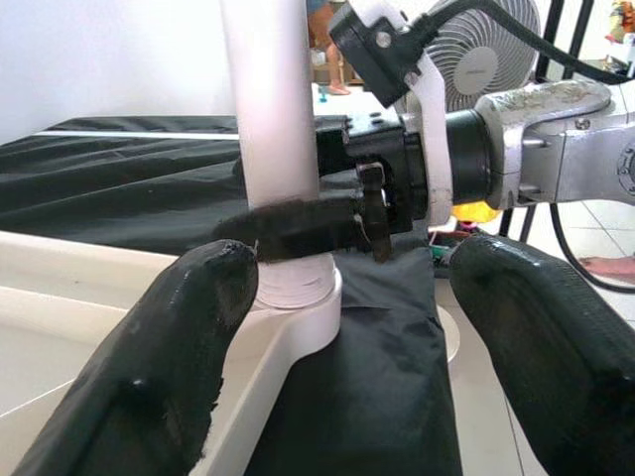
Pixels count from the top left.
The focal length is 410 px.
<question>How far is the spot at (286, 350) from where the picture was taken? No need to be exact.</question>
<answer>22 cm</answer>
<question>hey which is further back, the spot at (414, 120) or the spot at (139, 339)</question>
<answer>the spot at (414, 120)</answer>
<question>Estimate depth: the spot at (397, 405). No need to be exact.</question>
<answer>20 cm</answer>
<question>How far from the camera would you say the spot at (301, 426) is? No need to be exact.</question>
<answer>20 cm</answer>
